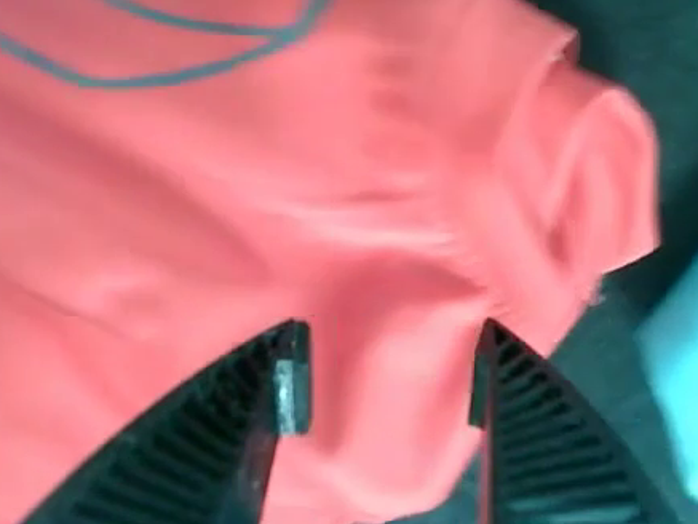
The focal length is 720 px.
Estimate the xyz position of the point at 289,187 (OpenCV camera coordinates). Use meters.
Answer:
(-0.015, -0.019, 0.184)

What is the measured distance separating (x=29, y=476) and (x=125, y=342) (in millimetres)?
51

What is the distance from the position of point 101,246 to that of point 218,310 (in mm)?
35

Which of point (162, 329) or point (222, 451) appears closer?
point (222, 451)

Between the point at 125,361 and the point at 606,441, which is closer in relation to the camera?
the point at 606,441

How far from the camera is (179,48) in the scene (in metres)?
0.175

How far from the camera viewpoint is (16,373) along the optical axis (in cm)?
19.9

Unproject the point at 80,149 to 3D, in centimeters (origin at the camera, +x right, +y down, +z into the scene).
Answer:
(-6.8, -2.8, 18.0)

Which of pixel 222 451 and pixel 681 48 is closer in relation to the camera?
pixel 222 451

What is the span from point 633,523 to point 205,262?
12.9cm

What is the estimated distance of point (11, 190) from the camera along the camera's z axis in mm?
181

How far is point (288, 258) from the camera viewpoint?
0.192 m

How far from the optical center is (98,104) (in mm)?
176

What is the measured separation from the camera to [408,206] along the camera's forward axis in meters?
0.185

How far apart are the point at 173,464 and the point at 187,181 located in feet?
0.333

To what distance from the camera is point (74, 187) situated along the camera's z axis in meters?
0.183

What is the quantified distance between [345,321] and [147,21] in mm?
91

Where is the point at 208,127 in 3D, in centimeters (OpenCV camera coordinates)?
(-3.5, -3.4, 17.9)

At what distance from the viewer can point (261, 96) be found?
18.0 centimetres

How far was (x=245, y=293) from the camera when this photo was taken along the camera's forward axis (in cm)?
19.3

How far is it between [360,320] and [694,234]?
9.6 centimetres
